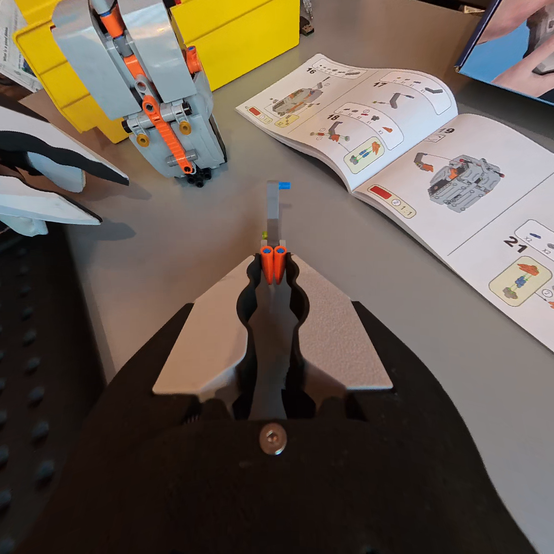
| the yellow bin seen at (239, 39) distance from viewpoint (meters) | 0.259 |
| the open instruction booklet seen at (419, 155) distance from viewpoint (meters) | 0.184 |
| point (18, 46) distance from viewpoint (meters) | 0.182 |
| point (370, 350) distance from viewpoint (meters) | 0.075 |
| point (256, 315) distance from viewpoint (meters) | 0.162 |
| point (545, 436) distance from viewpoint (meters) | 0.112 |
